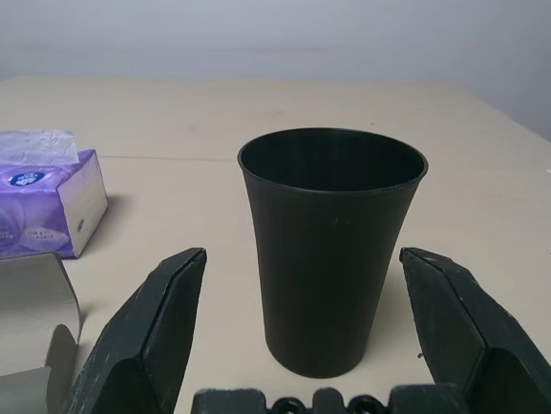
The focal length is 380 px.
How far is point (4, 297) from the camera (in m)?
0.22
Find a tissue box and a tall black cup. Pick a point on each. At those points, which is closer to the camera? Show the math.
Tissue box: at (22, 209), depth: about 27.1 cm
Tall black cup: at (333, 215), depth: about 14.1 cm
Comparison: 14.1 < 27.1
Closer to the camera: tall black cup
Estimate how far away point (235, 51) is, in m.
1.08
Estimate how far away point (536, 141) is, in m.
0.57
